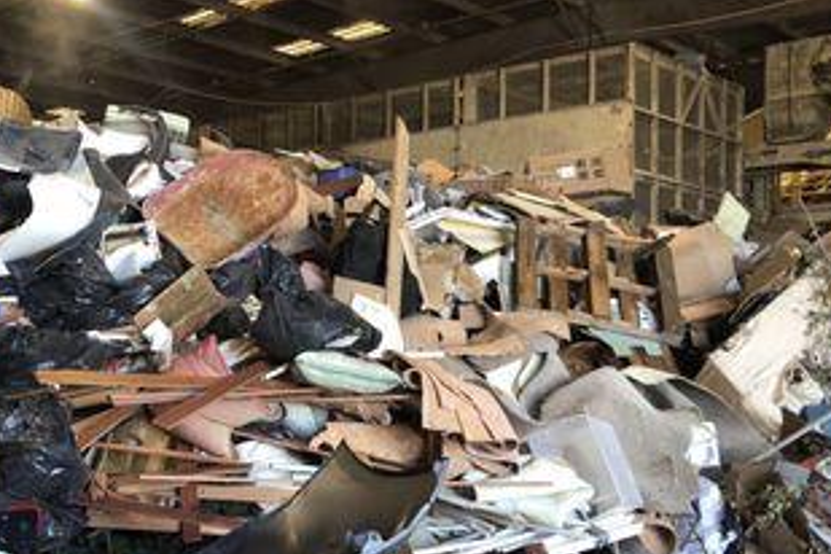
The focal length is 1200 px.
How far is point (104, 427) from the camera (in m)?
5.246
